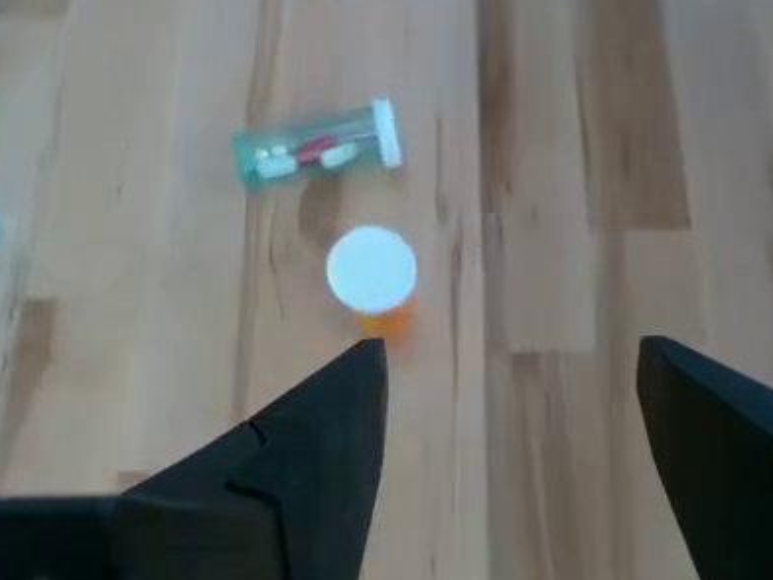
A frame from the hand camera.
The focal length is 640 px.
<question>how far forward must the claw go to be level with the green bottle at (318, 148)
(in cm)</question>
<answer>16.1 cm</answer>
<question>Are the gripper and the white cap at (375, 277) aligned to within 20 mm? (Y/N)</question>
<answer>N</answer>
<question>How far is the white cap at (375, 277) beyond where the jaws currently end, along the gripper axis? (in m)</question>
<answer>0.080 m</answer>
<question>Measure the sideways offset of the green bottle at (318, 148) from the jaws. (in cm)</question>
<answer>7.0 cm left</answer>
